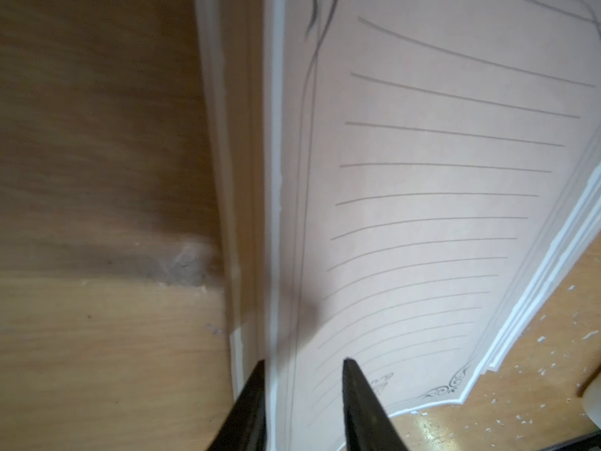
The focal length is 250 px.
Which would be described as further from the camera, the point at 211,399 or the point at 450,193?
the point at 211,399

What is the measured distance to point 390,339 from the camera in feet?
0.473

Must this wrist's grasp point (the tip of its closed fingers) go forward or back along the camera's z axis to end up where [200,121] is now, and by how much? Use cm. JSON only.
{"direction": "back", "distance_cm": 1.8}

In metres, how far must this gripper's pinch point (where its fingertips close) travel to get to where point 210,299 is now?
0.045

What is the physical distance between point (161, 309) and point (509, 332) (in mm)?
235

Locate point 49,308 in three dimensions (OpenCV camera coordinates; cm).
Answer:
(-8.8, 2.7, 8.8)

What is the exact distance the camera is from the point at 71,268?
84 mm

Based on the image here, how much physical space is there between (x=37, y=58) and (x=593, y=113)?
0.656 ft

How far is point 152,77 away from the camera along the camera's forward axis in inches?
2.71

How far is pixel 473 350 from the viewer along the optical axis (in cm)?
18.3

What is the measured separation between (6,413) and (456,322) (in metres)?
0.225

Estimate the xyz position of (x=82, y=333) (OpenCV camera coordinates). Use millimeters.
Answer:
(-83, 38, 95)

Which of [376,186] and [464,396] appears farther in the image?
[464,396]

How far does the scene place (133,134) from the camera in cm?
7.3

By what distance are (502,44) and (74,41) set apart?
0.125m

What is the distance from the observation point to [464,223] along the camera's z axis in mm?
118

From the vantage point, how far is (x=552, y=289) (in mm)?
176

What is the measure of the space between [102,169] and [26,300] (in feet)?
0.172

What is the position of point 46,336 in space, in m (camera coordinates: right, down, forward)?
(-0.093, 0.038, 0.092)

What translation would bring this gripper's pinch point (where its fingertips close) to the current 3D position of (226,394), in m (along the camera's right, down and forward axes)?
(-0.040, 0.032, 0.037)

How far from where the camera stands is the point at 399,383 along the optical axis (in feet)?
0.565

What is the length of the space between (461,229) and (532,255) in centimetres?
7.0

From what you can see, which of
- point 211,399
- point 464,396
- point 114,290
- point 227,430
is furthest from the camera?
point 464,396

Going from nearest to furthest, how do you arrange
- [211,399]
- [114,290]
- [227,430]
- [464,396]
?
[227,430], [114,290], [211,399], [464,396]

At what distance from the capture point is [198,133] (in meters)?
0.078

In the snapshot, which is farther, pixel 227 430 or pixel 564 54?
pixel 564 54

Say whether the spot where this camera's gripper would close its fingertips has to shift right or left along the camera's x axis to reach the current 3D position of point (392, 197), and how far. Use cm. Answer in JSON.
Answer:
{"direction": "right", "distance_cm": 3.5}
